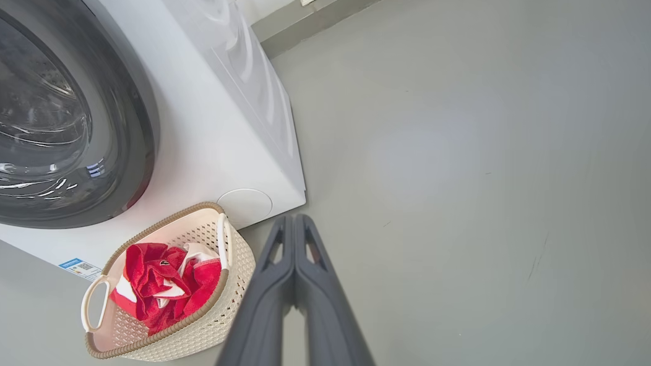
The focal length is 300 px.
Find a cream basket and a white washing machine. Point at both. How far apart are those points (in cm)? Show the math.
Cream basket: at (200, 225), depth ≈ 56.0 cm
White washing machine: at (90, 114), depth ≈ 38.5 cm
Gap across the image ≈ 19.7 cm
Depth gap = 56.0 − 38.5 = 17.5 cm
Distance = √(gap across the image² + depth gap²) = √(19.7² + 17.5²) = 26.4 cm
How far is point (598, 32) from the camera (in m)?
0.514
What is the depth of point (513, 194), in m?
0.419
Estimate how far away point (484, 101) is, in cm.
54.6
